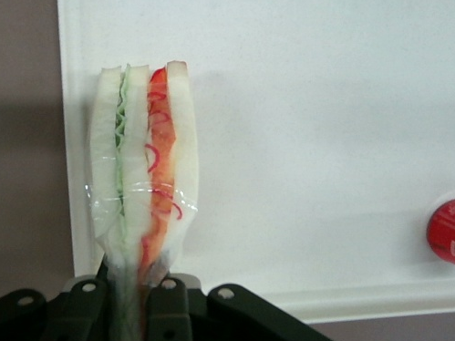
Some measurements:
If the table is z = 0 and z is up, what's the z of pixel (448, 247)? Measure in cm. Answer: It's 1.7 centimetres up.
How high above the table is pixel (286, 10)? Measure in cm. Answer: It's 0.0 centimetres up.
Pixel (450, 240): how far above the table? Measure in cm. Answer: It's 1.8 centimetres up.
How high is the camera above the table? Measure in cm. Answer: It's 23.5 centimetres up.
